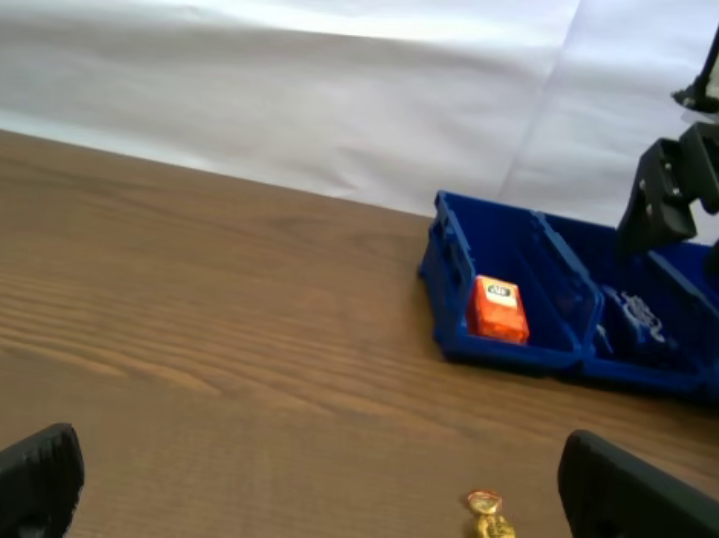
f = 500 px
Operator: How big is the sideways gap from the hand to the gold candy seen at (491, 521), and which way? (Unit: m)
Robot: 0.091 metres right
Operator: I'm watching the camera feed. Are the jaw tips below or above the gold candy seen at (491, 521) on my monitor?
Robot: above
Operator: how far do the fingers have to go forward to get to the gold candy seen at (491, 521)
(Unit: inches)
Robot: 4.5 inches
